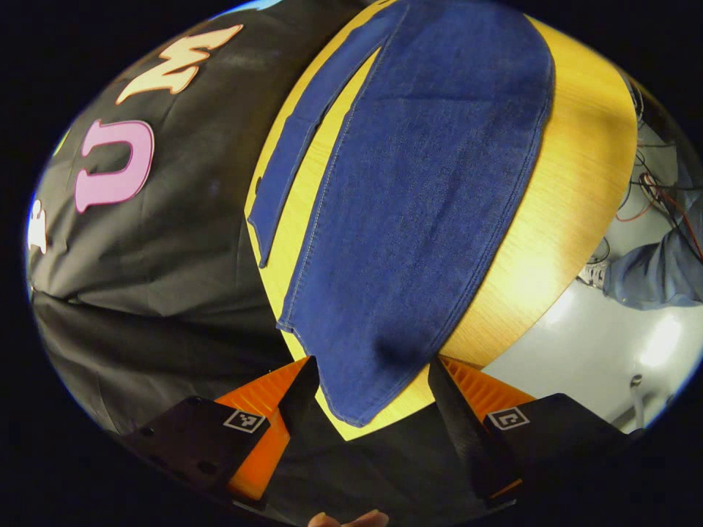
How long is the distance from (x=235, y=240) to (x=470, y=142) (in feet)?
2.372

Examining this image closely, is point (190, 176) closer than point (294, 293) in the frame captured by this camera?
No

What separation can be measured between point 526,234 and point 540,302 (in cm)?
3.9

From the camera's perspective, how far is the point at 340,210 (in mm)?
217

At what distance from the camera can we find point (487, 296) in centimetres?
10.9

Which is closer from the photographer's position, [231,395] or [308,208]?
[231,395]

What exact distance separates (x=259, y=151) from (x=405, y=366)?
0.701 metres

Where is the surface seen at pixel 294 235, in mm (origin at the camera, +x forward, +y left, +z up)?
(329, 83, 46)

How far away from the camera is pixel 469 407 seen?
6.9 centimetres

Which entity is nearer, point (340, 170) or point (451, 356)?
point (451, 356)

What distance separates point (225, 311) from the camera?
726mm

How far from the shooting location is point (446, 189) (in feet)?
0.416

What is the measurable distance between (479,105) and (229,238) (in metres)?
0.733

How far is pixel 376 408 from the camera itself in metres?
0.167

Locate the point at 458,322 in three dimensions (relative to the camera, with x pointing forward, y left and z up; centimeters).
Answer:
(12.1, -6.1, -3.9)

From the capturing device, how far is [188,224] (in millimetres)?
560

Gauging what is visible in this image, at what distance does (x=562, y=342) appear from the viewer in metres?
0.073

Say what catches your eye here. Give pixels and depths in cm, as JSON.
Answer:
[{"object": "table", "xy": [562, 190], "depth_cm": 7.3}, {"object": "jeans", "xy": [416, 183], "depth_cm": 14.5}]
